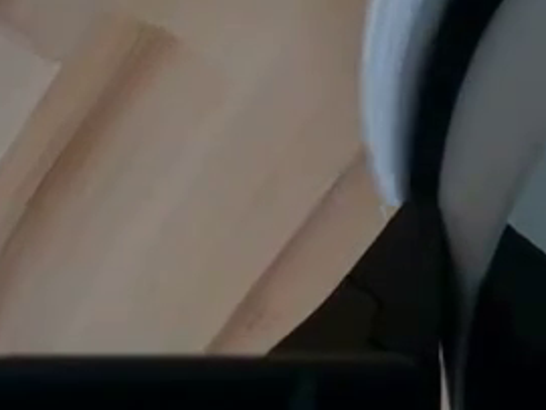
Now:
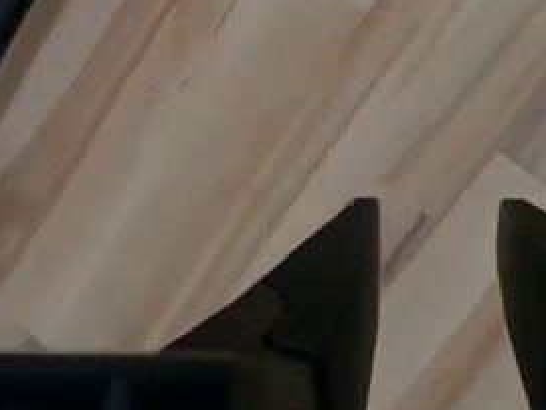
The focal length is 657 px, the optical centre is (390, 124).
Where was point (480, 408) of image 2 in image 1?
out of view
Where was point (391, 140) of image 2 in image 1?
out of view
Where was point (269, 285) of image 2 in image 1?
on the gripper
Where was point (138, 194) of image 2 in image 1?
out of view
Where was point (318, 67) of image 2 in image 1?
out of view
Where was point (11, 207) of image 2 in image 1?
out of view
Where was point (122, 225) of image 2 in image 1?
out of view
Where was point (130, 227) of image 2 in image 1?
out of view
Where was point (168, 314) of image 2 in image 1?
out of view
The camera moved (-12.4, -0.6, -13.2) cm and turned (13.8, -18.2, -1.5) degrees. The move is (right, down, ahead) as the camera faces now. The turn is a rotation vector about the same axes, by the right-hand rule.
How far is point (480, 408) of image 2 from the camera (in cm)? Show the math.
Same point in image 1: out of view, so can't triangulate
Depth by eye ~ 37.0 cm
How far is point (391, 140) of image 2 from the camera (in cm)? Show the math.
Same point in image 1: out of view, so can't triangulate
Depth by eye ~ 35.1 cm
